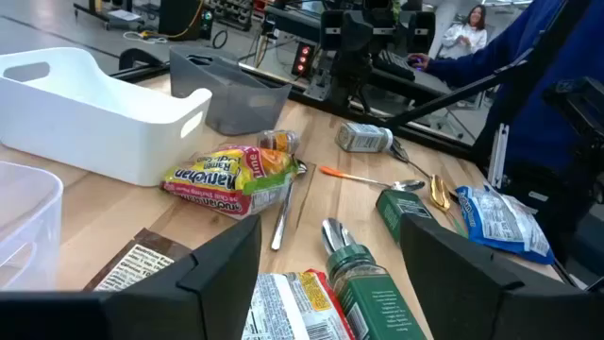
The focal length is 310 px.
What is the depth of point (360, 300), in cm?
23.2
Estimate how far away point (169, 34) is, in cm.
442.7
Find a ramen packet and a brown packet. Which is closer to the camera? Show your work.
Ramen packet: at (236, 178), depth ≈ 30.0 cm
Brown packet: at (149, 253), depth ≈ 24.6 cm
Compare the depths: 24.6 < 30.0
Answer: brown packet
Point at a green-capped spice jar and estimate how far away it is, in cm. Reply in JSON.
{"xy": [380, 317], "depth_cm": 22.0}
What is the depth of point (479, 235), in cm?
42.5
